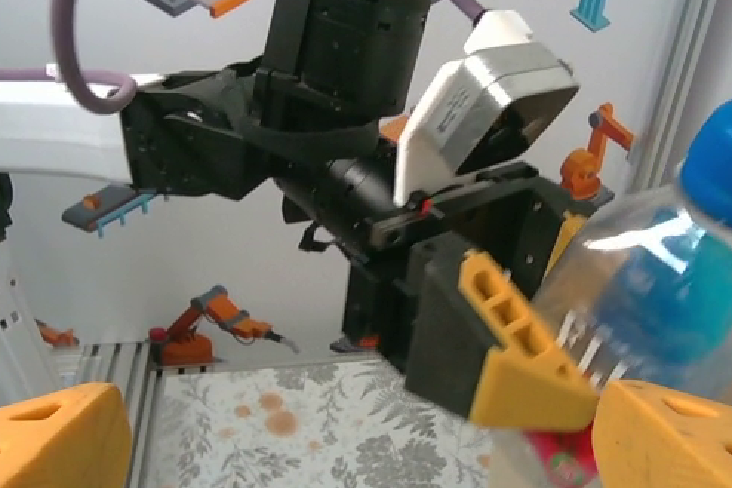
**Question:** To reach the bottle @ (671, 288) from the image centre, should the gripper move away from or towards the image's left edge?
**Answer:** away from

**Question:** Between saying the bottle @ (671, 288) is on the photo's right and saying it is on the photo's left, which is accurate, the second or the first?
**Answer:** the first

